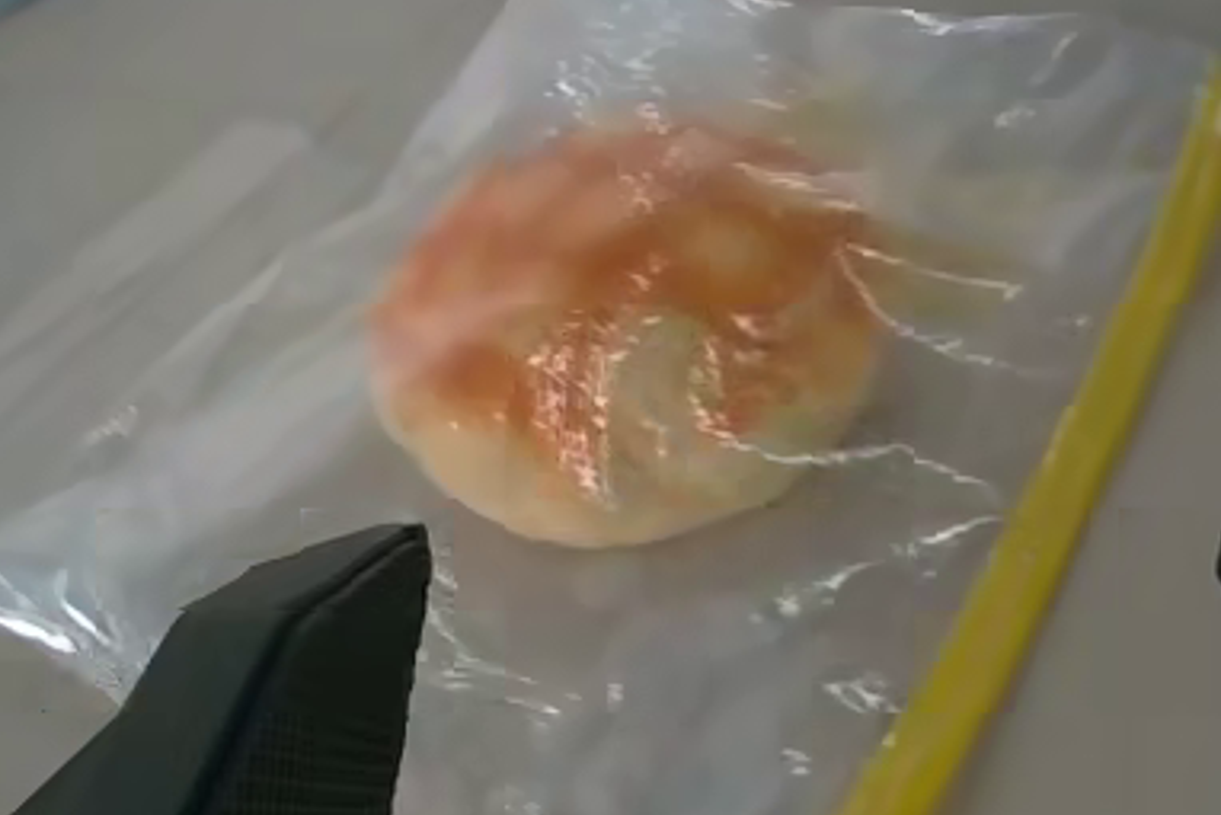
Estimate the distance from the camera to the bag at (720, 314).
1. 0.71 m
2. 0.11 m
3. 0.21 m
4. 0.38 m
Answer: 3. 0.21 m
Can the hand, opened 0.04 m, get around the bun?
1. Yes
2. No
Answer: 2. No
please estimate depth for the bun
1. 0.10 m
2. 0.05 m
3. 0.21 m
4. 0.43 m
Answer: 3. 0.21 m
